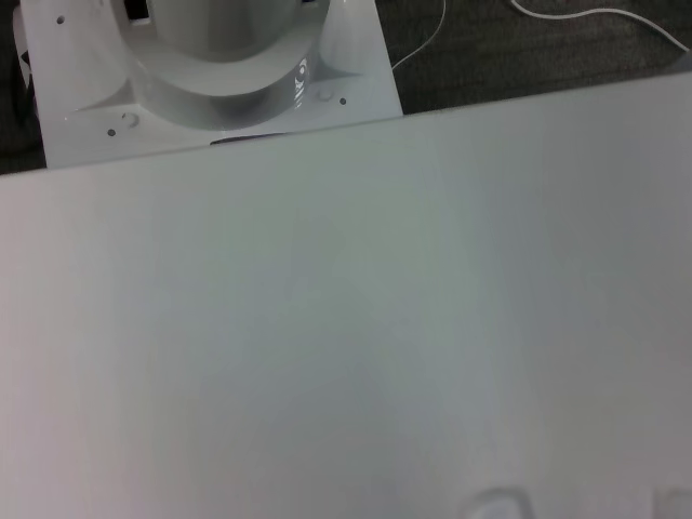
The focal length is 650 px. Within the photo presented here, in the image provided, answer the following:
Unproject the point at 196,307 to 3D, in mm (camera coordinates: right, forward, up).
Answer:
(-45, 189, -14)

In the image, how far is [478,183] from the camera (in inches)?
8.40

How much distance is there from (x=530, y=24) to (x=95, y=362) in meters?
1.088

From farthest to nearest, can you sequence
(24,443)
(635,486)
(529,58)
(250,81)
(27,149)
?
(529,58), (27,149), (250,81), (635,486), (24,443)

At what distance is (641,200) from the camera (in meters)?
0.223

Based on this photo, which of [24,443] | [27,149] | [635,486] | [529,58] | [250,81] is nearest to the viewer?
[24,443]

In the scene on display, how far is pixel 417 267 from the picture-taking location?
204mm

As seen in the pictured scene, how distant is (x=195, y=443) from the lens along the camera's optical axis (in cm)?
18.1

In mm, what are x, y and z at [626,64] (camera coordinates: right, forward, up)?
(471, 1139, 339)

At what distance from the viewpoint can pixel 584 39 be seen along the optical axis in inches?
44.42

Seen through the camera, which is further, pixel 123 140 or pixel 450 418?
pixel 123 140

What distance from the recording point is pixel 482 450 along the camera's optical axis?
19.6cm

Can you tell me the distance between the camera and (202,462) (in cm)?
18.1

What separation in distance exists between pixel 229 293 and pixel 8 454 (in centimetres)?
7.0

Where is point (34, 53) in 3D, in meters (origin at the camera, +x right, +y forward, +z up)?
(-0.325, 0.674, 0.211)

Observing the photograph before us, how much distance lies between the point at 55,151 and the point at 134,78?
4.32 inches

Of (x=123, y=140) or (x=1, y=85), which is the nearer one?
(x=123, y=140)

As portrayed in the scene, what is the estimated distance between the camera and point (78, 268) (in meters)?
0.185

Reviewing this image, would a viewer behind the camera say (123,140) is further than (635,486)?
Yes

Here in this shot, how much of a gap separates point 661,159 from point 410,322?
0.354ft

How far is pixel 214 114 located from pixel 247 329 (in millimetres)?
513

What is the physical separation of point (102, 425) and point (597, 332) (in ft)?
0.495

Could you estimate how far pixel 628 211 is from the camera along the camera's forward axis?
222 mm
